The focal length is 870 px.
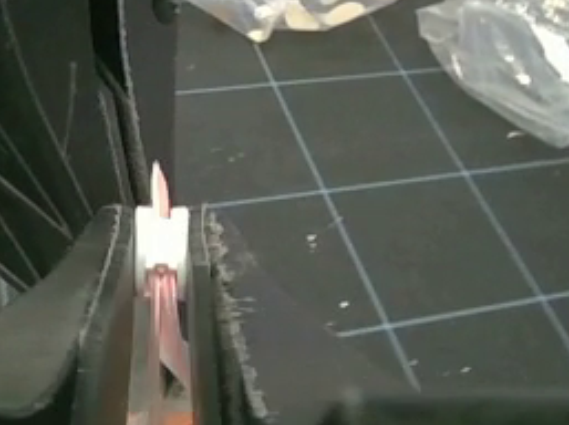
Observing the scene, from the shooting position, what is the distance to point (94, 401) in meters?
0.076

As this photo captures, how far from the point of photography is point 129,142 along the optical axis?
16.4cm

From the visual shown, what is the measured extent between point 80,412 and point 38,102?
0.092m

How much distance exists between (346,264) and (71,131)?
0.409 m

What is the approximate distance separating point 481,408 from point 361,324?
1.640 feet

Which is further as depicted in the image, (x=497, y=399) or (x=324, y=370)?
(x=324, y=370)

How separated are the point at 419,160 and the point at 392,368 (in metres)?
0.170

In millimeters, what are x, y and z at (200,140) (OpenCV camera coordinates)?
(-58, -50, 591)

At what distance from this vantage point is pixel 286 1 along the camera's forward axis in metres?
0.667

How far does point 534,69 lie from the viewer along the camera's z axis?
0.697 meters

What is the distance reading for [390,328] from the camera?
532 millimetres

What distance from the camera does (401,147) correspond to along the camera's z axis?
63.0cm

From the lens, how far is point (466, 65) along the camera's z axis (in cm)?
68.4

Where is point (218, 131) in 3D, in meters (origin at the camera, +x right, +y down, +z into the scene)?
(-0.047, -0.057, 0.601)

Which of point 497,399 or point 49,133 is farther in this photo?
point 49,133

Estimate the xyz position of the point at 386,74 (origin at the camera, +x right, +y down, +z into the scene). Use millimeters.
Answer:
(77, -107, 675)

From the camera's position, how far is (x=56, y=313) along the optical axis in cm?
9.3

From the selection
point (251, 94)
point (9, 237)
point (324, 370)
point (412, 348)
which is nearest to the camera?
point (324, 370)

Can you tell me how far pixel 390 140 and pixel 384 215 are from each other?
7.0 cm

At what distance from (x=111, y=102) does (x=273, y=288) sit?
6.9cm

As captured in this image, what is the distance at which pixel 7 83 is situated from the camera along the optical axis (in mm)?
165

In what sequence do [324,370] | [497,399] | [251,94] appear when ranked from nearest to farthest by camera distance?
[497,399], [324,370], [251,94]

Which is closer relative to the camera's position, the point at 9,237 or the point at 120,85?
the point at 120,85
